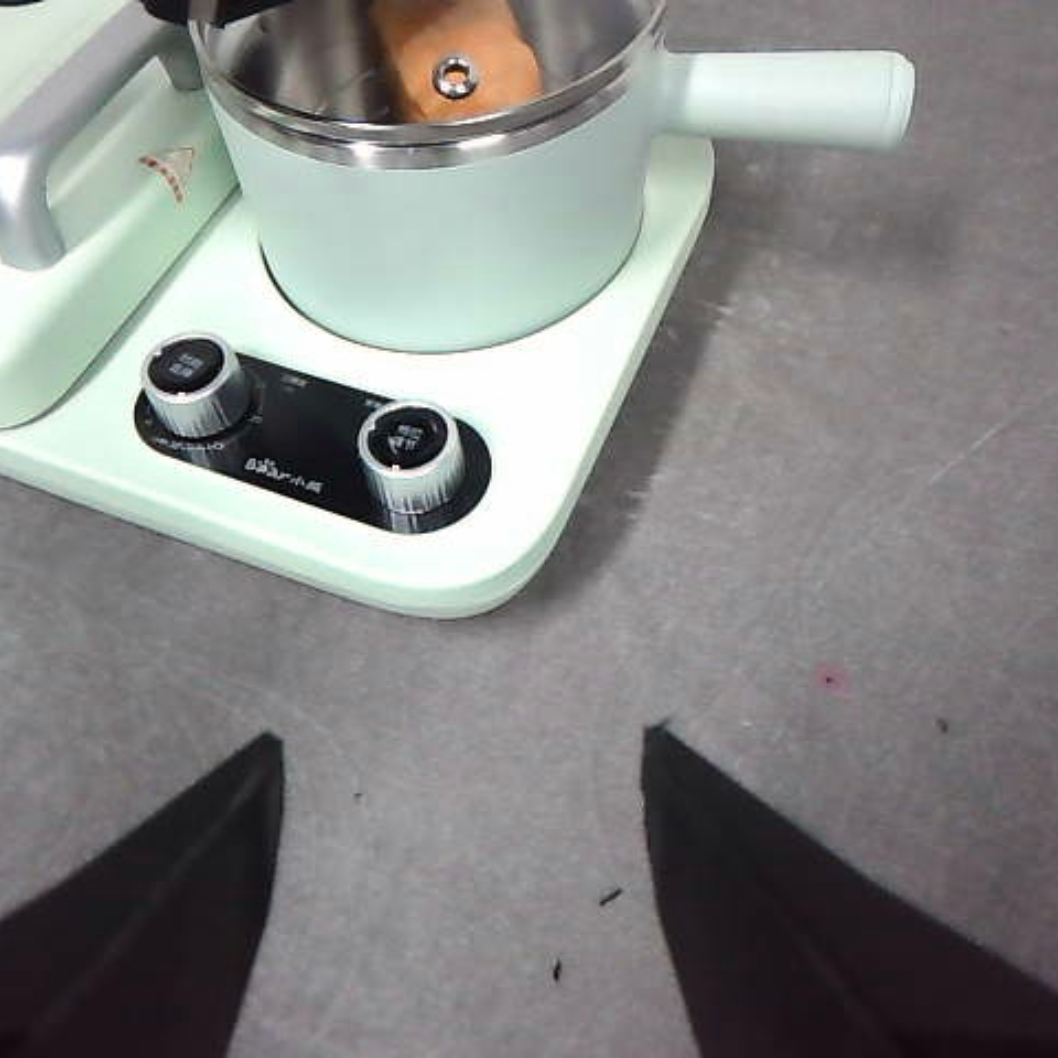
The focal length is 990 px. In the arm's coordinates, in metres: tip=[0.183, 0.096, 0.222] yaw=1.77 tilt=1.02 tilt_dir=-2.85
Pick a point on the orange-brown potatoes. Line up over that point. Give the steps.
Orange-brown potatoes: at (435, 49)
Going straight down, the gripper lands at: (562, 1054)
Offset right in the picture: about -0.016 m
Offset up in the picture: about 0.270 m
Picture right, in the arm's axes = (cos(yaw), sin(yaw)) = (cos(1.77), sin(1.77)) = (-0.198, 0.980)
Picture up, in the arm's axes = (-sin(yaw), cos(yaw)) = (-0.980, -0.198)
Move = offset right * picture right + offset up * picture up = -0.016 * (-0.198, 0.980) + 0.270 * (-0.980, -0.198) = (-0.261, -0.069) m
New position = tip + move = (0.183, 0.096) + (-0.261, -0.069) = (-0.078, 0.027) m
Distance to move = sqrt((-0.261)^2 + (-0.069)^2) = 0.270 m
Already lined up (within 0.02 m)? 0.270 >= 0.02, so no
